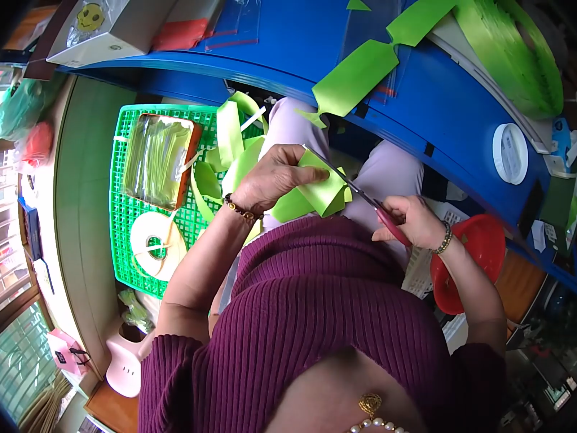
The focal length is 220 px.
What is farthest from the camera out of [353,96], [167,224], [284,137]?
[167,224]

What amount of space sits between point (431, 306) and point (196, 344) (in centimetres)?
76.6

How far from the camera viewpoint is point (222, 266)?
11.07 inches

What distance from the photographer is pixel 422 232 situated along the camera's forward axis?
0.855 ft

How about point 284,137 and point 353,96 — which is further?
point 284,137

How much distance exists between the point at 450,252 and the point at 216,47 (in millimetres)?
476

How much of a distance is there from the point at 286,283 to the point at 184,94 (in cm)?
88.9

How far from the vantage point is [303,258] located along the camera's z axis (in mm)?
293

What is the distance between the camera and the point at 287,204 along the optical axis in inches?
16.24

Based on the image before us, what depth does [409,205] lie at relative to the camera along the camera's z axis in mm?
279

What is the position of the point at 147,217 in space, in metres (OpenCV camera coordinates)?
(-0.435, -0.002, 0.585)

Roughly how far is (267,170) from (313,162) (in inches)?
2.37

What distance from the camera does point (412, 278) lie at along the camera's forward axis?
618mm

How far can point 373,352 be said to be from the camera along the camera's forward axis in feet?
0.503

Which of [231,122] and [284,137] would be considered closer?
[284,137]

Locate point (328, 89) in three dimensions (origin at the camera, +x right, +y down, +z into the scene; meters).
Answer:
(0.058, -0.188, 0.285)

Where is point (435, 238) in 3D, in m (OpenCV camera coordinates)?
(0.200, 0.029, 0.253)

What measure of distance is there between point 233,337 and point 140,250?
0.636 m

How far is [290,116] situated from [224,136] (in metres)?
0.206

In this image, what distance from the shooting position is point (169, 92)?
2.437ft

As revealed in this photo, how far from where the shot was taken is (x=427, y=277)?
2.023 ft

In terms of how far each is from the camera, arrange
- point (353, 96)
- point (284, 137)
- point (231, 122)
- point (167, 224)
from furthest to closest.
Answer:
point (167, 224)
point (231, 122)
point (284, 137)
point (353, 96)

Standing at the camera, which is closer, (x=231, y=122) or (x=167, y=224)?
(x=231, y=122)
